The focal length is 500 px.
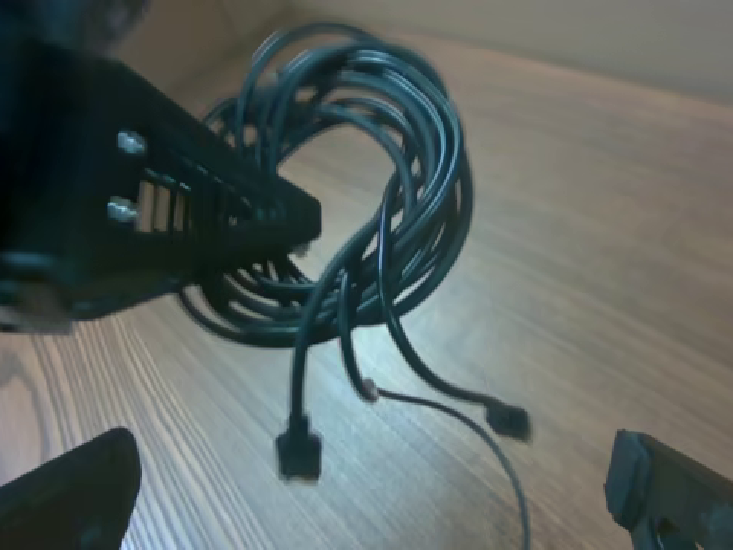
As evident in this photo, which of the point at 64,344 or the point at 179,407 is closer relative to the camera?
the point at 179,407

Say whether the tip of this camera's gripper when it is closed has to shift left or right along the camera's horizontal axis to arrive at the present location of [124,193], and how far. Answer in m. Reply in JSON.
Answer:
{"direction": "left", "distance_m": 0.065}

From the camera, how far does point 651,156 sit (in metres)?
0.411

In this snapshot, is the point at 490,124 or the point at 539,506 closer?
the point at 539,506

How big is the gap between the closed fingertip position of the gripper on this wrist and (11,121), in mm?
103

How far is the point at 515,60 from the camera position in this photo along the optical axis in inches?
21.66

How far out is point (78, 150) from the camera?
12.1 centimetres

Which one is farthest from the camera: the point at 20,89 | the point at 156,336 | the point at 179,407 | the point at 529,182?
the point at 156,336

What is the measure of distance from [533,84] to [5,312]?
20.24 inches

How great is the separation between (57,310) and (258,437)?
0.260 m

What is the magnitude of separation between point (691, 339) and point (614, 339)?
4.6 cm

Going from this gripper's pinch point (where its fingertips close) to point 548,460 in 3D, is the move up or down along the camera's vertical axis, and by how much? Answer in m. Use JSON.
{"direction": "down", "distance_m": 0.078}

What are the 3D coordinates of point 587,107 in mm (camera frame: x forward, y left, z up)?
(469, -214, 162)

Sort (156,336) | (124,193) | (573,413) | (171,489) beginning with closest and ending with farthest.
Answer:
1. (124,193)
2. (573,413)
3. (171,489)
4. (156,336)

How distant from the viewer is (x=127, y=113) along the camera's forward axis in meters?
0.133

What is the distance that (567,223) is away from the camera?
0.397 meters

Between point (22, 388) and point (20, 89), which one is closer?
point (20, 89)

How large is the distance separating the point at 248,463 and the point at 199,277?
0.253 meters

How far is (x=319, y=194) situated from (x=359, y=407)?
24.1 cm

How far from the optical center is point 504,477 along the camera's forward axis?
0.984 ft

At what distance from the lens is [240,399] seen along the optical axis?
39.3 centimetres

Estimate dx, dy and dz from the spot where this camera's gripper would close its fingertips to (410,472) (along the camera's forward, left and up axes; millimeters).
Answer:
(224, -26, -93)

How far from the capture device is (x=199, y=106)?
711 mm

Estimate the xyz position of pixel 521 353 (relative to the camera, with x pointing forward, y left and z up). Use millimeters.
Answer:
(344, -109, -55)

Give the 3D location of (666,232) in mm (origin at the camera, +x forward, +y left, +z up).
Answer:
(364, -226, 32)

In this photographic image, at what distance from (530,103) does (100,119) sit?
0.461 metres

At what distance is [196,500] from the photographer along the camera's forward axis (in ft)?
1.163
